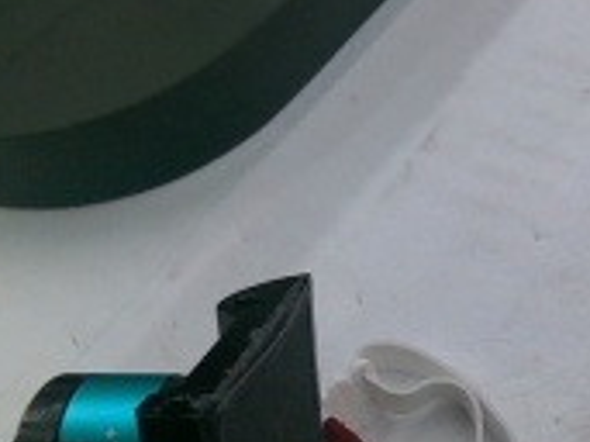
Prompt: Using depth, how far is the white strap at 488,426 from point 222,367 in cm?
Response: ~9.4 cm

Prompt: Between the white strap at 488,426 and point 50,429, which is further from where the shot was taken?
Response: The white strap at 488,426

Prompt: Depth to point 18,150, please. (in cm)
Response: ~20.0 cm

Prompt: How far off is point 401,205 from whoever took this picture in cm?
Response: ~19.6 cm

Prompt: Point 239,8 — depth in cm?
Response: ~25.1 cm

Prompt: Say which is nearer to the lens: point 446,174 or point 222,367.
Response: Point 222,367

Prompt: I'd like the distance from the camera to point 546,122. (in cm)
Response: ~20.1 cm

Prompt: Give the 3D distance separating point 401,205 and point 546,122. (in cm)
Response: ~4.8 cm

